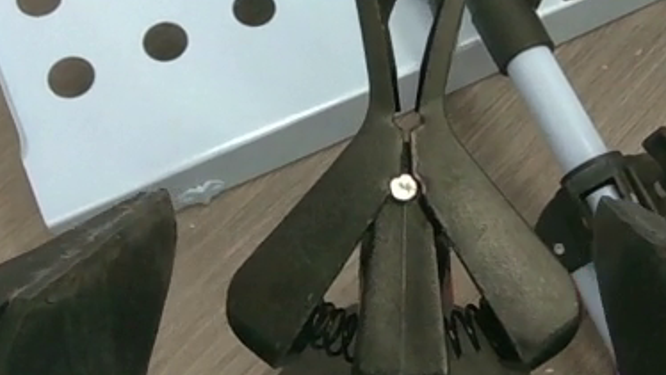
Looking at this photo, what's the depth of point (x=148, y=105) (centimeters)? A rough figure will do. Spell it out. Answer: Thirty-four centimetres
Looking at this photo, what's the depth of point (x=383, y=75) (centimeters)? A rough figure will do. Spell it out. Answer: Twelve centimetres
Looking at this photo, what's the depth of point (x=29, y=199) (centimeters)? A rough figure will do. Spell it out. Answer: Thirty-eight centimetres
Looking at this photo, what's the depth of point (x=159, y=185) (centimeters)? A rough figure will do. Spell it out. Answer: Thirty-four centimetres
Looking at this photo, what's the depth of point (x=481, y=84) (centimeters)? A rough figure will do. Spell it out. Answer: Thirty-nine centimetres
